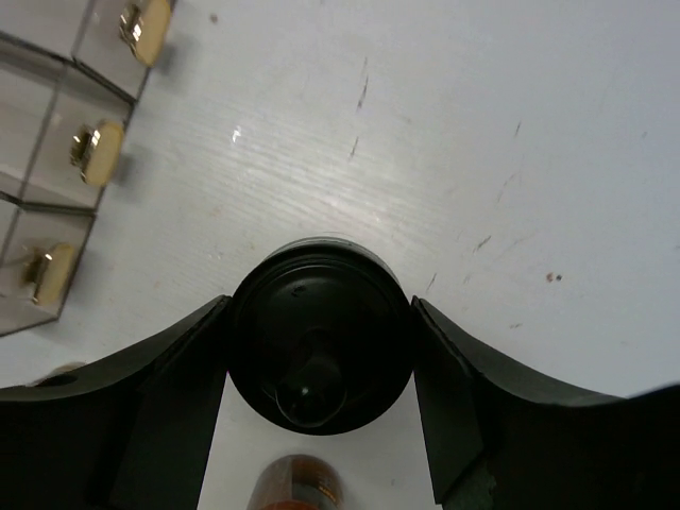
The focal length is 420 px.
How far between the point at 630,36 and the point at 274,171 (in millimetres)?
253

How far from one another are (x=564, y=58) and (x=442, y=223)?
0.137 metres

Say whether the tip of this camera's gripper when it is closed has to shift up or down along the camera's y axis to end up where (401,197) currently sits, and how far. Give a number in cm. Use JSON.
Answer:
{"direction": "up", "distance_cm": 6.0}

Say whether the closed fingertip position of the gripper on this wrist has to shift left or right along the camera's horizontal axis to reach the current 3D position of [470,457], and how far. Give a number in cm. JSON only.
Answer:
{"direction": "right", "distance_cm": 3.2}

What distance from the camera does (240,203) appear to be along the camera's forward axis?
0.279 meters

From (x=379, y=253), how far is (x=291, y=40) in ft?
0.504

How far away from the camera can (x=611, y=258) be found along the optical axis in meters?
0.278

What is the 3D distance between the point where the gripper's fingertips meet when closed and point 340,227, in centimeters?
13.6

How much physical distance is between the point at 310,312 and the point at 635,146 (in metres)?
0.274

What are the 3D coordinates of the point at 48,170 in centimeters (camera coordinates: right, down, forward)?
(-15.8, -4.9, 22.2)

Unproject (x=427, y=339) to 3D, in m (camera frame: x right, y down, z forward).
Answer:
(0.025, 0.023, 0.121)

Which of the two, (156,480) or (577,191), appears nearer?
(156,480)

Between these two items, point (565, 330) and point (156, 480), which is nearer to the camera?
point (156, 480)

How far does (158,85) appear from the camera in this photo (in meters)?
0.277

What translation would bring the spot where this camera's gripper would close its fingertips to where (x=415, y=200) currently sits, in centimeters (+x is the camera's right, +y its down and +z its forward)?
(5.7, -5.7, 12.9)

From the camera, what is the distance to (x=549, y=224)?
27.8 cm

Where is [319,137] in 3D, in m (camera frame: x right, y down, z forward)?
(-0.014, -0.083, 0.278)

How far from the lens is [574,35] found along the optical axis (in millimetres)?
274

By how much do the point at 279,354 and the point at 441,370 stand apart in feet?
0.155

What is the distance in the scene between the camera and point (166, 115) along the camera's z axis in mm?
278

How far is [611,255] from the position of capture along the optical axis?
27.8 cm

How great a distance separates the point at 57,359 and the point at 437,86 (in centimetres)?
31.8

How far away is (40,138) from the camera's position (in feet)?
0.696

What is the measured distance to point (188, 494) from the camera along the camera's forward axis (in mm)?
103

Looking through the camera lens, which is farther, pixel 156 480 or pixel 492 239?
pixel 492 239
